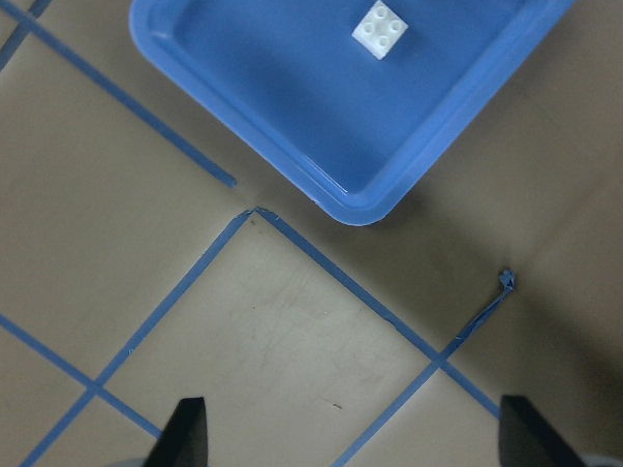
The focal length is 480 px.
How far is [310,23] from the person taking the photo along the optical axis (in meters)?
0.417

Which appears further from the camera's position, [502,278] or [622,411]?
[622,411]

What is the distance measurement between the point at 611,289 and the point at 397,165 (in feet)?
0.827

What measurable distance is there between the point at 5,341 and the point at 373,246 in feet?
1.217

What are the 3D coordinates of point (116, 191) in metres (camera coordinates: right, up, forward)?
(-0.181, 0.039, 0.446)

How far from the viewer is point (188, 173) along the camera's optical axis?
1.453 ft

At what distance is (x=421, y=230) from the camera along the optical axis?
17.96 inches

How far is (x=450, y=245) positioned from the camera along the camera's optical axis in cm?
46.0

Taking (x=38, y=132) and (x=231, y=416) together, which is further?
(x=231, y=416)

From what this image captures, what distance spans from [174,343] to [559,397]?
400 mm

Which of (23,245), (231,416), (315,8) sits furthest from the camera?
(231,416)

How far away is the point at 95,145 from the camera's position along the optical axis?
1.434 ft

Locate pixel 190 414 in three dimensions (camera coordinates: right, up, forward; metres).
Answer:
(-0.033, -0.050, 0.133)

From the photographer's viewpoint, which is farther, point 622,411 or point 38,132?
point 622,411

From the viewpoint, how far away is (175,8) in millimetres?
401

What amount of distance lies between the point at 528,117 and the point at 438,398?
11.47 inches

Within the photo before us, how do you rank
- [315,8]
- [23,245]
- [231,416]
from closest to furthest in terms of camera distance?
[315,8]
[23,245]
[231,416]

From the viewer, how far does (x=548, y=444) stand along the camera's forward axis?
116 millimetres

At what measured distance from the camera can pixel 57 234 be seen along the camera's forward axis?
17.82 inches

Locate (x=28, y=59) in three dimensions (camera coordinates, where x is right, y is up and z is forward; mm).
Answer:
(-249, 153, 421)

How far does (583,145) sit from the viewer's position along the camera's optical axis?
0.443 metres

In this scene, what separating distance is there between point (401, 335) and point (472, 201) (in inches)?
5.85

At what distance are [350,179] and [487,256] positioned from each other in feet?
0.507
